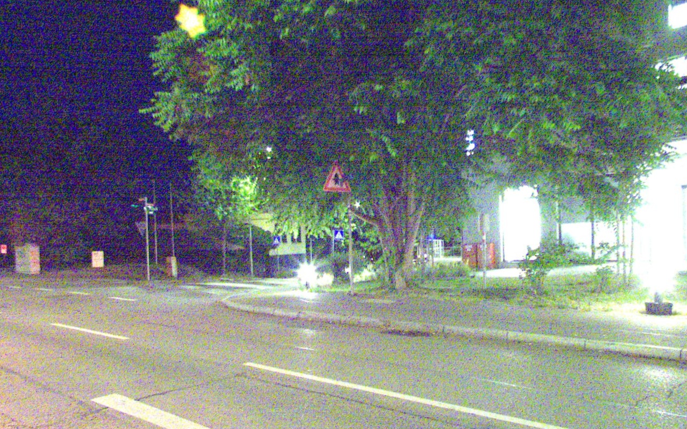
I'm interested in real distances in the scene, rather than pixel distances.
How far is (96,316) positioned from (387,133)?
7317mm

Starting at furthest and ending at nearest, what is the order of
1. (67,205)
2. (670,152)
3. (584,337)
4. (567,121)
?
(67,205)
(670,152)
(567,121)
(584,337)

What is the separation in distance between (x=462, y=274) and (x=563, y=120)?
11454mm

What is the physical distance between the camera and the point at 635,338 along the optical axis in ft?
22.0

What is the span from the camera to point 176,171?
3182 cm

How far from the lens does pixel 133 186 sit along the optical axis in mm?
32835

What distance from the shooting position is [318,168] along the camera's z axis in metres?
14.7

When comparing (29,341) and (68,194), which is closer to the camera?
(29,341)

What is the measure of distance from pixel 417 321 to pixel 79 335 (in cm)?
570

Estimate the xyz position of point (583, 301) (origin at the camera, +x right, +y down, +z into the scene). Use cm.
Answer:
(477, 168, 1003)

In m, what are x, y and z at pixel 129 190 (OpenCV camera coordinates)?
(-13.01, -1.41, 32.14)

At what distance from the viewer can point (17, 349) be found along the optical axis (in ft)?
25.0

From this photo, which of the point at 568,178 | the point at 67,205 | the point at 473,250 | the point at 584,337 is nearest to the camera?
the point at 584,337

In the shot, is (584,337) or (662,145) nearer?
(584,337)

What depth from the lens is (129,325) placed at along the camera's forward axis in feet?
32.3

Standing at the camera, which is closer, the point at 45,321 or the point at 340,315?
the point at 340,315

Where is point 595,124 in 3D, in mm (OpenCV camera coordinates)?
(5689, -1966, 11648)

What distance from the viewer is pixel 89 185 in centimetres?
3082

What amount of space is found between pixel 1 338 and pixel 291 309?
503 cm

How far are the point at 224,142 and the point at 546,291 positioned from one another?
805 centimetres

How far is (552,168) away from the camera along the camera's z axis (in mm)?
11201

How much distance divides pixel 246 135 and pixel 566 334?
8.18 metres

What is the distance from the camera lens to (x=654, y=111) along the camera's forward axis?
8.35 m
